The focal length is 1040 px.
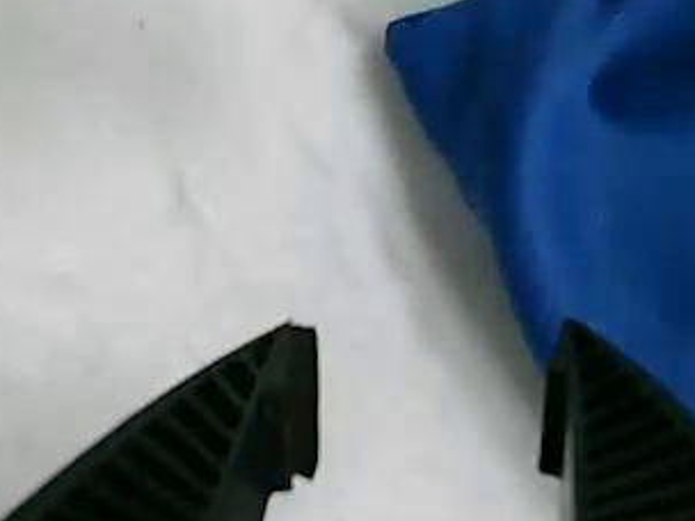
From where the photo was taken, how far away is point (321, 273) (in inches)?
7.52

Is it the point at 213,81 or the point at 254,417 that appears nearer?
the point at 254,417

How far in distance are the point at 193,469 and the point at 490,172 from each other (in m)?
0.09

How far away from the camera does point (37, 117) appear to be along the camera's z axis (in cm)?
17.7

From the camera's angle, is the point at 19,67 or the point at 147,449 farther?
the point at 19,67

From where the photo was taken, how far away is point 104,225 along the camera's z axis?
18.7 cm

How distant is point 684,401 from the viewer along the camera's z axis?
7.83 inches

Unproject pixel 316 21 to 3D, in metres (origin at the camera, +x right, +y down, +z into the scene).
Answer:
(-0.005, -0.039, 0.168)

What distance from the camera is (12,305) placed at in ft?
0.64

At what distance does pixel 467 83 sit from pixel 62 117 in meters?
0.07

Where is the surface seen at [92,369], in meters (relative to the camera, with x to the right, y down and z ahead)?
(-0.049, 0.021, 0.202)

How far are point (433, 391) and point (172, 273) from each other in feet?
0.18

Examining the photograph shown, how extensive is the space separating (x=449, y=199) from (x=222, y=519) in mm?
94

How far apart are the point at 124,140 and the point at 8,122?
2.0cm

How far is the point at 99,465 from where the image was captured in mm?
104

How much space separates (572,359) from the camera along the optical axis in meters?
0.12

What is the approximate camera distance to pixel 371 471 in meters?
0.21

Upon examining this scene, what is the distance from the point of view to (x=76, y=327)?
7.77 inches

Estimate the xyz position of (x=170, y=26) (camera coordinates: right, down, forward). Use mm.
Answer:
(-29, -39, 169)

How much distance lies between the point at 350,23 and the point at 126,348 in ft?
0.25
